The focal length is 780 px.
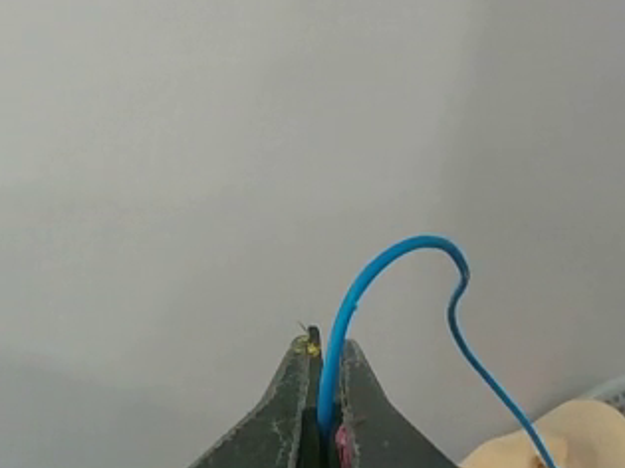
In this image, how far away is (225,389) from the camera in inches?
35.04

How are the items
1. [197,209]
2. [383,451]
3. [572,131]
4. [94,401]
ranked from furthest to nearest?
[94,401]
[197,209]
[572,131]
[383,451]

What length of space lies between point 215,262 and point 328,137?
0.182 meters

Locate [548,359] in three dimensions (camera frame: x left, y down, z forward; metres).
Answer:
(-0.265, 0.141, 0.859)

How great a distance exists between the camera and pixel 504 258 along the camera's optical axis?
2.638ft

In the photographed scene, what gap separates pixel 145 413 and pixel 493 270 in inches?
17.00

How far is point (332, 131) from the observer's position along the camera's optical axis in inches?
29.50

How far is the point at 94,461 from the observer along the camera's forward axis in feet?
3.092

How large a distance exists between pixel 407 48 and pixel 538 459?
422 mm

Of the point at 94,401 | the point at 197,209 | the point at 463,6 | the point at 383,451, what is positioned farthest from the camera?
the point at 94,401

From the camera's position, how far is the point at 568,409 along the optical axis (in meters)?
0.795

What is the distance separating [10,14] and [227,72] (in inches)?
7.91

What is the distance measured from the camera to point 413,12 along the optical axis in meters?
0.697

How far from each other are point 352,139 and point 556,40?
209 millimetres

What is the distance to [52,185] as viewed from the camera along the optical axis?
784 millimetres

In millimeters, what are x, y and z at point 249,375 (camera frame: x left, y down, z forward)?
(71, 161, 880)

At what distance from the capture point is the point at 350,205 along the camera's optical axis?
78.3cm

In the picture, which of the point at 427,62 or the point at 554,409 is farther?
the point at 554,409

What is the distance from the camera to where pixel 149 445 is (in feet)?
3.048

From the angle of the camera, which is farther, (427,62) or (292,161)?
(292,161)

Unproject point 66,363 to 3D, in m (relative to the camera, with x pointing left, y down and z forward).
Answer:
(0.278, 0.147, 0.881)

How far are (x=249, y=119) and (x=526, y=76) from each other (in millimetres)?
264

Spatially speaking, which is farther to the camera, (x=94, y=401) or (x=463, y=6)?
(x=94, y=401)
